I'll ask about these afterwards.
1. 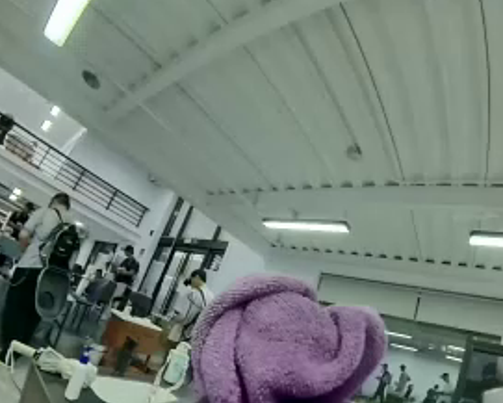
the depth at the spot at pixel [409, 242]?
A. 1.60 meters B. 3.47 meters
B
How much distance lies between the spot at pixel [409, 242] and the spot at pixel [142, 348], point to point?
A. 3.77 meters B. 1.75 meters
A
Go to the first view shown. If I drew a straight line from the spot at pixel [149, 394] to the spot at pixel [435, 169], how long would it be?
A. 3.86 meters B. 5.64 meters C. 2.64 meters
C
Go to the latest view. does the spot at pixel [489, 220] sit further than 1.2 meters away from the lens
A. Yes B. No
A
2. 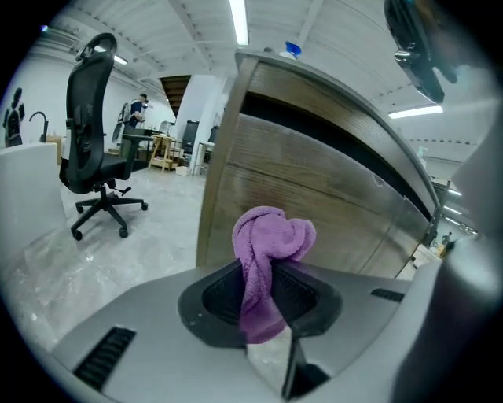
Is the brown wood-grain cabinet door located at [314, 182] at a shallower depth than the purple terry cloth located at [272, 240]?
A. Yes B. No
B
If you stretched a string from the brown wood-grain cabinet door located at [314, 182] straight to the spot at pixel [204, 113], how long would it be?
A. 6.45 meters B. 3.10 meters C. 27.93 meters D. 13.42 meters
B
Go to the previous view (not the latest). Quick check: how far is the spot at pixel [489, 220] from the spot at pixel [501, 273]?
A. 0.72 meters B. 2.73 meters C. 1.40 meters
C
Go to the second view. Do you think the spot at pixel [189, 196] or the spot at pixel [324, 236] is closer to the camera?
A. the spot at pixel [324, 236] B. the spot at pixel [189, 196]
A
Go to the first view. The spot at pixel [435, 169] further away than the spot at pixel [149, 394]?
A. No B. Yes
B
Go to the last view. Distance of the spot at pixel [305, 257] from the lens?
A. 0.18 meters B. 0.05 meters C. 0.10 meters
A
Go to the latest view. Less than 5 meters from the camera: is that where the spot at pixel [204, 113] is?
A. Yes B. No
A
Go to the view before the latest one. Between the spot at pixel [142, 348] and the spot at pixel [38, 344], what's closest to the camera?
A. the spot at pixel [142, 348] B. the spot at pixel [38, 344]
B
